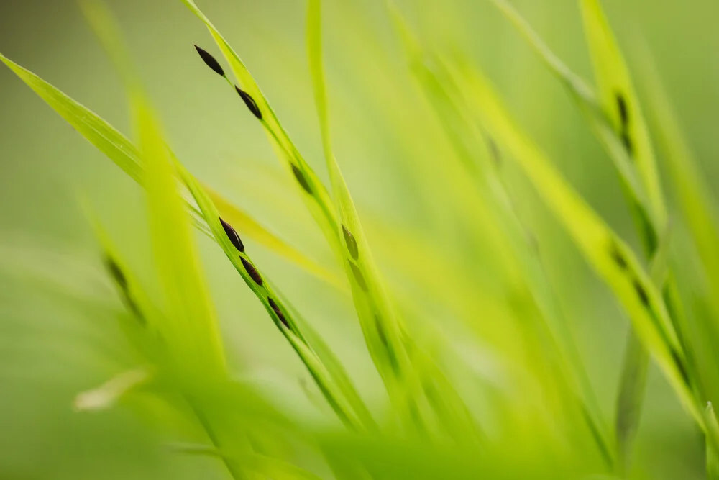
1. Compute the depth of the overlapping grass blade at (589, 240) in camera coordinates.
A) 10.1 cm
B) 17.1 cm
A
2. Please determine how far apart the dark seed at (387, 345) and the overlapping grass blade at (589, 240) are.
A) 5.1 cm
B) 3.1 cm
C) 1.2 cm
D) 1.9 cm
B
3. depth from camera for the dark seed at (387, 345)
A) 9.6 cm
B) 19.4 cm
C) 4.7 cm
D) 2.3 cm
A
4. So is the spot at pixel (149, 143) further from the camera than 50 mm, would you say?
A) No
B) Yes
B
